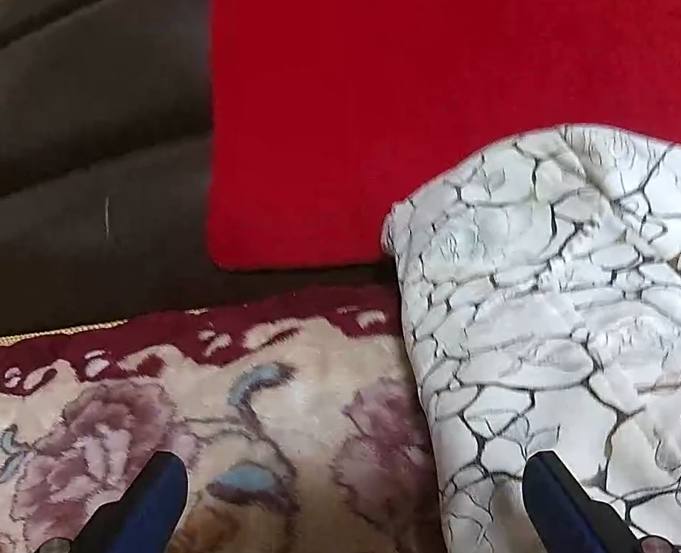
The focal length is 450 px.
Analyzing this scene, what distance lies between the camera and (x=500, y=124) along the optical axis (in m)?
0.476

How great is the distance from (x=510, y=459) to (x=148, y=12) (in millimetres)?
660

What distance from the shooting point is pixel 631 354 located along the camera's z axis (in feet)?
0.512

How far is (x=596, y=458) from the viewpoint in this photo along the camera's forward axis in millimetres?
128

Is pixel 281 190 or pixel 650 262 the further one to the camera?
pixel 281 190

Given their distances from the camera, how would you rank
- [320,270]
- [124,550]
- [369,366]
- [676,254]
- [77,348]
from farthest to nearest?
1. [320,270]
2. [77,348]
3. [369,366]
4. [676,254]
5. [124,550]

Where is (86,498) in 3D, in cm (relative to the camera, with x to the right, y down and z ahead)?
(-14.5, 12.0, 19.9)

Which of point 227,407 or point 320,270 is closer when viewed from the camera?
point 227,407

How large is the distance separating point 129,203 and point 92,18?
1.093ft

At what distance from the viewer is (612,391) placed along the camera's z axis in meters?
0.144

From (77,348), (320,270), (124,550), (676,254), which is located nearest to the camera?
(124,550)

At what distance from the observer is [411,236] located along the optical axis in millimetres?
299

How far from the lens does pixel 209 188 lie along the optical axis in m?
0.466

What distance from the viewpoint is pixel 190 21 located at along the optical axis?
1.641ft

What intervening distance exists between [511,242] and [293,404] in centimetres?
15.5

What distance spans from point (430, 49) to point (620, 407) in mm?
474

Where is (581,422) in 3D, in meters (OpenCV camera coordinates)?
(0.089, 0.051, 0.141)

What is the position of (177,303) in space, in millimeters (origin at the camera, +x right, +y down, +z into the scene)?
(-176, 26, 461)

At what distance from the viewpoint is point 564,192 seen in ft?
0.800

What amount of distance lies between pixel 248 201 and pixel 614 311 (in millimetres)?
367

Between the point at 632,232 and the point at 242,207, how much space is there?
363 millimetres

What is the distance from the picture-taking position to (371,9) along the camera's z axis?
487 millimetres

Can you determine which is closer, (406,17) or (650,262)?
(650,262)
